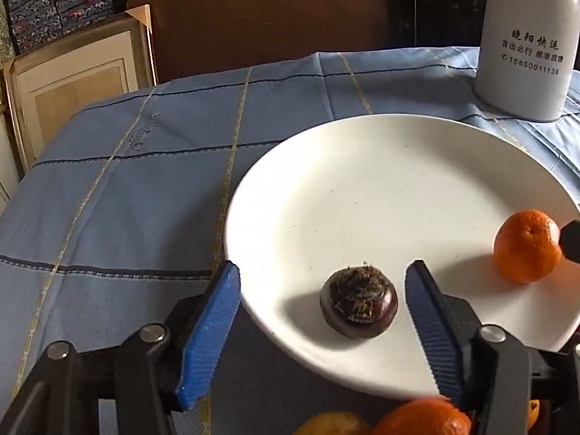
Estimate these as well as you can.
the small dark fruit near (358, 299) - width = 41 mm
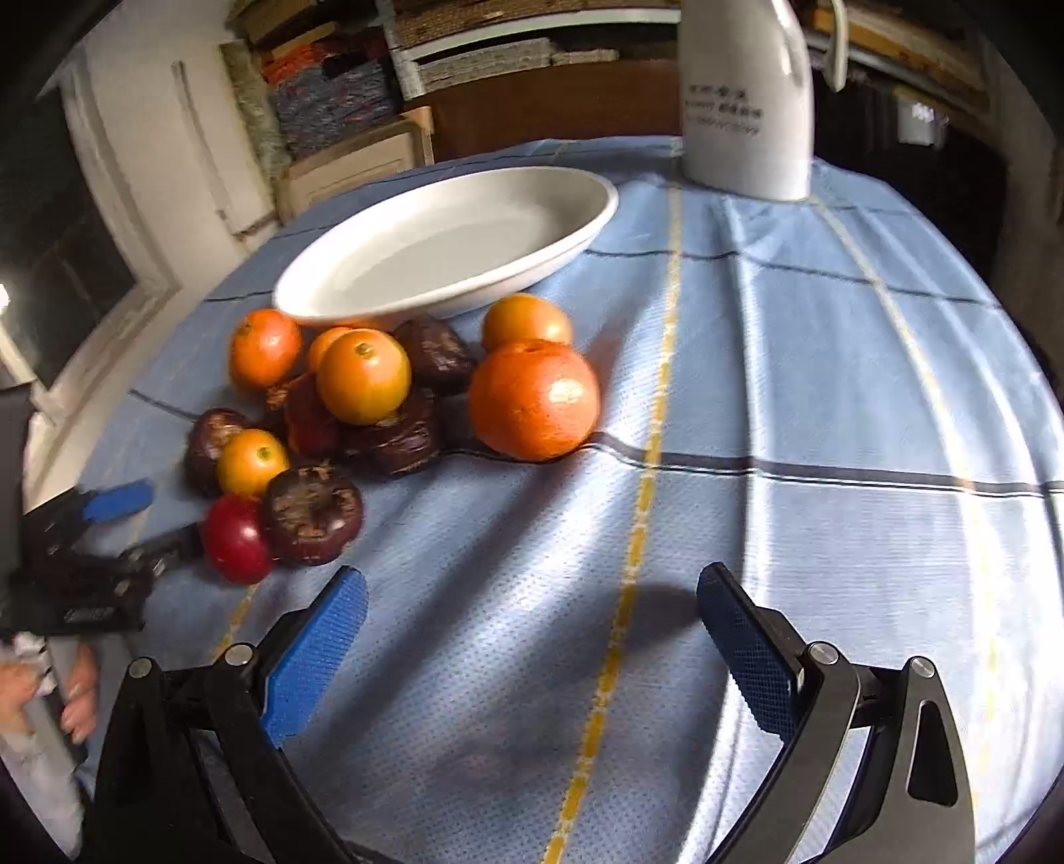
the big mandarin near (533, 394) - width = 46 mm
